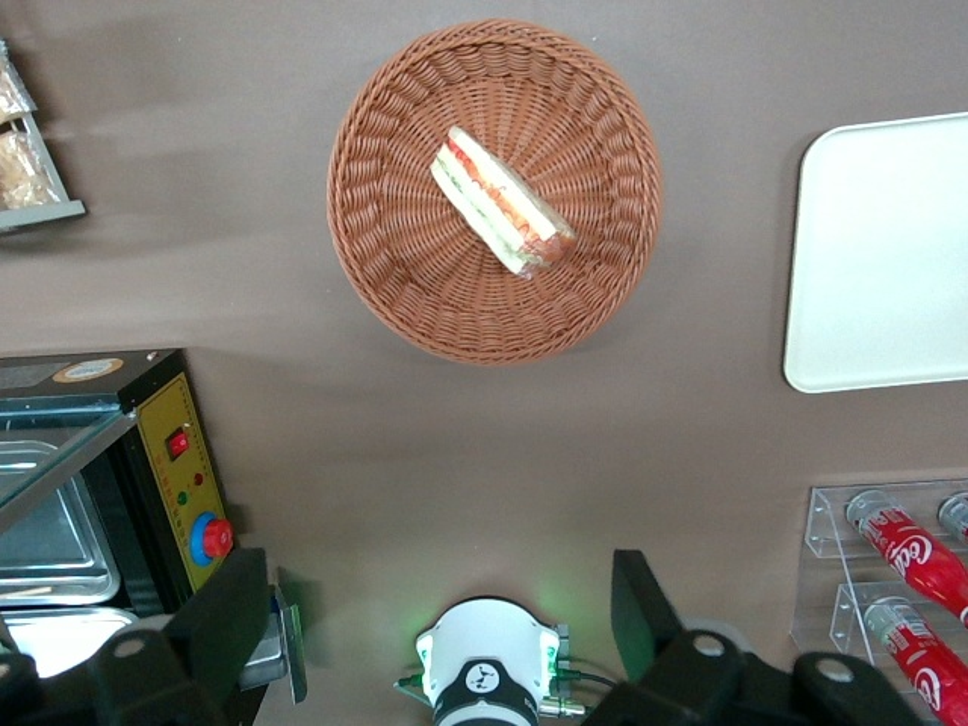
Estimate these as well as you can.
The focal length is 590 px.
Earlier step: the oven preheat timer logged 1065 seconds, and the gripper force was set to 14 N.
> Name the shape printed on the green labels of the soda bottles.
The labels are red, with white lettering.
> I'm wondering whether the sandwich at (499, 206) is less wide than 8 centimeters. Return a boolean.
True
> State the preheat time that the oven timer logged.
1065 seconds
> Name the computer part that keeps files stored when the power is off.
The storage drive, such as an SSD
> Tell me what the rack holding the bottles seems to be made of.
Clear plastic, possibly acrylic
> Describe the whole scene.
A wrapped sandwich lies in a round woven basket on a grey-brown surface, with a pale rectangular tray to the right. A black and yellow toaster oven sits at the lower left, and red soda bottles rest in a clear rack at the lower right. Packaged food is partly visible at the upper left, and black gripper parts and a white robot part show along the bottom edge.
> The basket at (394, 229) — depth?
56.8 centimeters
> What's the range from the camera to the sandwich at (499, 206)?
47.0 centimeters
